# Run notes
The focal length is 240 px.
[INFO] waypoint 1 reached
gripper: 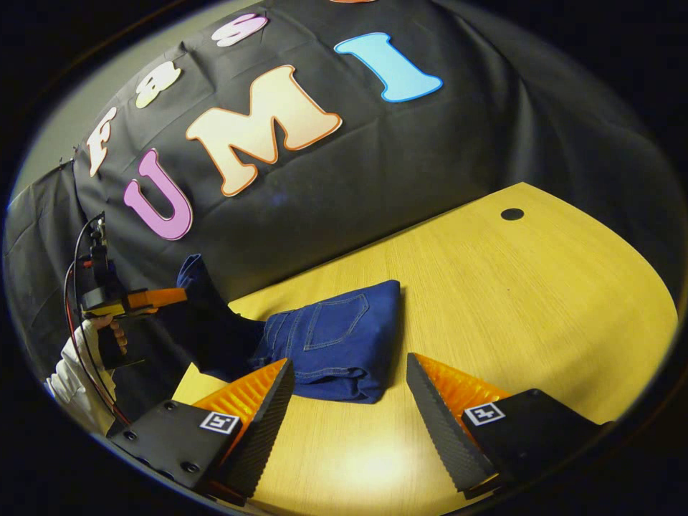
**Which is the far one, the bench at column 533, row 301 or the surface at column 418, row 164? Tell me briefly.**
That's the surface at column 418, row 164.

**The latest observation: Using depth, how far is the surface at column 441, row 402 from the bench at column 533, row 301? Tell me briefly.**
26.0 centimetres

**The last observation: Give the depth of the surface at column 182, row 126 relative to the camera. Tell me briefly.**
The depth is 42.1 centimetres.

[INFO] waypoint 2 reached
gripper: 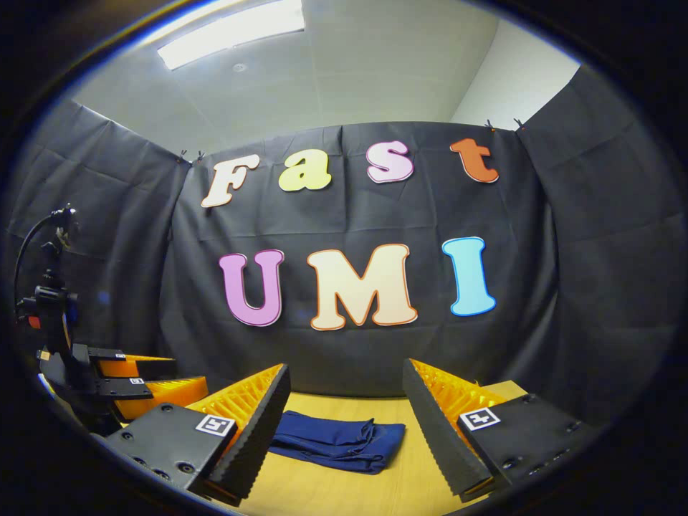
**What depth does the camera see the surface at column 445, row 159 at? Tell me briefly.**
The surface at column 445, row 159 sits about 83.7 centimetres away.

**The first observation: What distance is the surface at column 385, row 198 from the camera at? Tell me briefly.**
Roughly 54.1 centimetres from the viewpoint.

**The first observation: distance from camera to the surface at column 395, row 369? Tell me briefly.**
The camera is 27.0 centimetres from the surface at column 395, row 369.

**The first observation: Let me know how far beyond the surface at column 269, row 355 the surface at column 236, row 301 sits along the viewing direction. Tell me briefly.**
Just about 41.9 centimetres.

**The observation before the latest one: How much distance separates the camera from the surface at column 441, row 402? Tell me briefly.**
Somewhere near 7.8 centimetres.

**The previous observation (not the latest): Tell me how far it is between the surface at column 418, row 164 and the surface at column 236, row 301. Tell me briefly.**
Around 80.0 centimetres.

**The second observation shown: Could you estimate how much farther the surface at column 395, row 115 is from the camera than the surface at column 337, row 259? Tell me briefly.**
Something like 125.1 centimetres.

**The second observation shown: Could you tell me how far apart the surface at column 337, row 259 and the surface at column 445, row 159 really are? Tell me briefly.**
My estimate is 67.8 centimetres.

